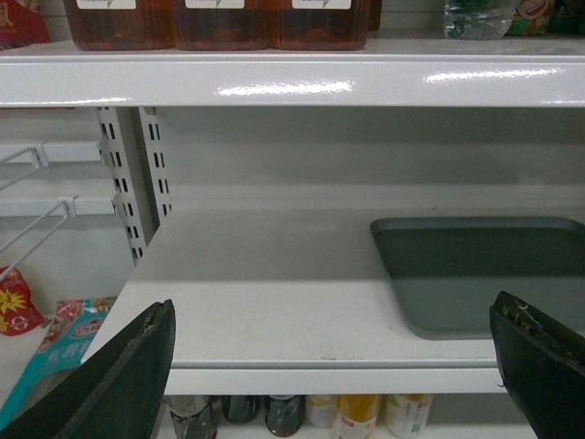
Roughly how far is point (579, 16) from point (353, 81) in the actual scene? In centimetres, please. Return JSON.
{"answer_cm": 37.8}
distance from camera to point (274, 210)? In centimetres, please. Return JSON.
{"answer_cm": 68.4}
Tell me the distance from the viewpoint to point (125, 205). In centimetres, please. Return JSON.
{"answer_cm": 67.7}
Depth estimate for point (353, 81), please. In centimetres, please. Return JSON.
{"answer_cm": 23.8}
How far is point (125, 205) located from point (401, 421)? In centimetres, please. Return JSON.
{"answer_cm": 57.5}
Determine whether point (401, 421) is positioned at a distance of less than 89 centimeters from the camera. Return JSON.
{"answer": true}
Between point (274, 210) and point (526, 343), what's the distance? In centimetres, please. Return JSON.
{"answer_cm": 60.6}
